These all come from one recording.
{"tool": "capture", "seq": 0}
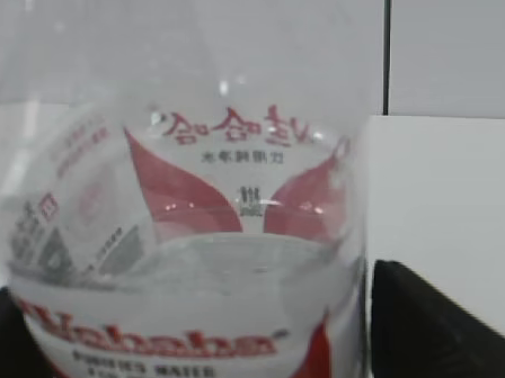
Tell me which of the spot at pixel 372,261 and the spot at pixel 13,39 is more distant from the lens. The spot at pixel 13,39.
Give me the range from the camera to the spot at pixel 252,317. 75 millimetres.
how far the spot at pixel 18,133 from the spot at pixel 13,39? 81 millimetres.
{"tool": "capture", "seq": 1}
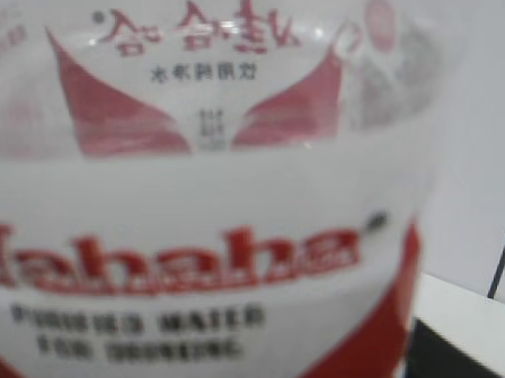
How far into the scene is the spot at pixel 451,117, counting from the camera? 334 millimetres.
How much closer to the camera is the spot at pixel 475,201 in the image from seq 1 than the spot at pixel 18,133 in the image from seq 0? 108 millimetres.
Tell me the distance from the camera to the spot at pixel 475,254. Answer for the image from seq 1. 359 millimetres.
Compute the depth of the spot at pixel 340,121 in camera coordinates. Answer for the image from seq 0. 402 millimetres.
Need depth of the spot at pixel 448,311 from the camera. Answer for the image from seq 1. 352 millimetres.
